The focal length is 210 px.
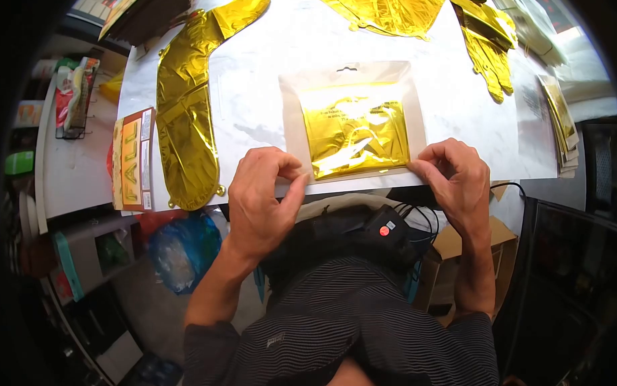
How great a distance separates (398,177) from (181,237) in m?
0.877

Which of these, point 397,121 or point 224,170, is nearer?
point 397,121

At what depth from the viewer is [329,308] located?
0.890 feet

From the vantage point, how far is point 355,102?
0.246 m

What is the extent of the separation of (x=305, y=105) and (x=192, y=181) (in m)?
0.204

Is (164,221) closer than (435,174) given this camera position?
No

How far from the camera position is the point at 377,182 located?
0.867ft

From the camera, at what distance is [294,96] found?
0.851 ft

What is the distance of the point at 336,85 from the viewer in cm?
24.9

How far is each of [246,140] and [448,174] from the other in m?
0.282

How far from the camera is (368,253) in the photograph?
1.330 feet

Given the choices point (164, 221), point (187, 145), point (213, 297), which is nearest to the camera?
point (213, 297)

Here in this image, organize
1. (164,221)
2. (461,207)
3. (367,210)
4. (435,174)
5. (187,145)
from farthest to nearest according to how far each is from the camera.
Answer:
(164,221) → (367,210) → (187,145) → (435,174) → (461,207)

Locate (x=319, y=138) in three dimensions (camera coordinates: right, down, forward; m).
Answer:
(0.014, -0.071, 0.262)

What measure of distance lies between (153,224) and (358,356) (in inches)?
36.91

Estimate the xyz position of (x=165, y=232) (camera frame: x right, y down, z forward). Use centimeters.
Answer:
(-65.2, 16.5, 76.1)

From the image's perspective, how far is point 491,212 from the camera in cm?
68.1

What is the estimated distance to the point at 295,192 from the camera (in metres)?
0.242

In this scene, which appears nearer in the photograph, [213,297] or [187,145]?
[213,297]

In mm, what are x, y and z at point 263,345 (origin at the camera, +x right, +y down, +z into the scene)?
(-63, 201, 216)

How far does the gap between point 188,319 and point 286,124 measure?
1.175ft

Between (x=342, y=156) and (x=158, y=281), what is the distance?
1.036 metres

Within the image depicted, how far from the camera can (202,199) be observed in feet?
0.948
